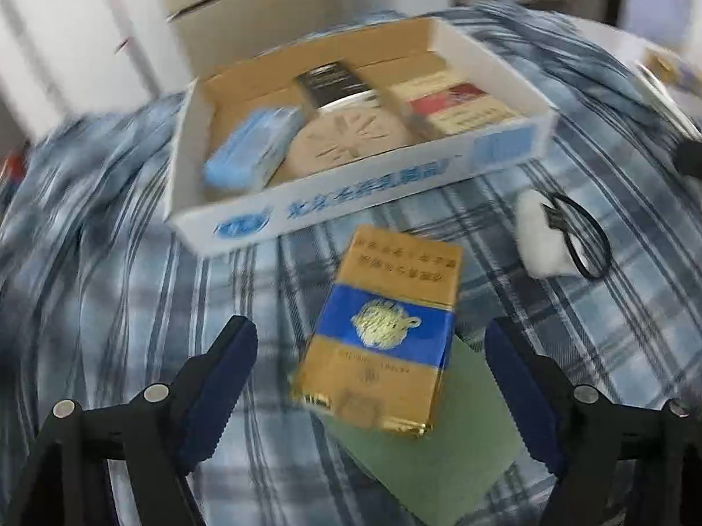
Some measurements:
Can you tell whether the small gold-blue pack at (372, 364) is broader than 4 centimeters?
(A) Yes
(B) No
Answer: A
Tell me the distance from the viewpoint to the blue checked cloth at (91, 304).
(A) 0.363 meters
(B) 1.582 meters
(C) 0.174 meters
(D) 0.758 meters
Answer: C
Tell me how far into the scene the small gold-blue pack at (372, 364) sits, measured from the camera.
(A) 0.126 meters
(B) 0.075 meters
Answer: A
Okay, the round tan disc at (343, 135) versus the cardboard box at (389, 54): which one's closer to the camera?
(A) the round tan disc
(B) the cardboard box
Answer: A
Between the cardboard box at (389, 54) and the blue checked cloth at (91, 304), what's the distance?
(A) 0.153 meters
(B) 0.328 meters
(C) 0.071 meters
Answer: B
